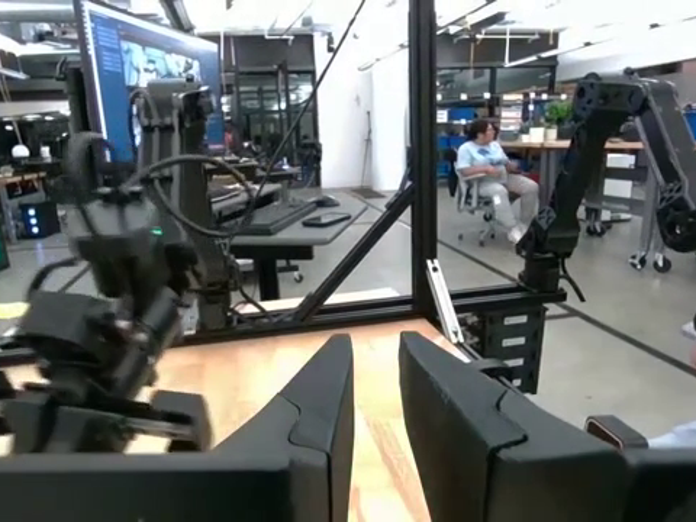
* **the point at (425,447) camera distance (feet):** 0.3
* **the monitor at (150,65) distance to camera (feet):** 4.4
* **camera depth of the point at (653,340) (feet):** 8.2
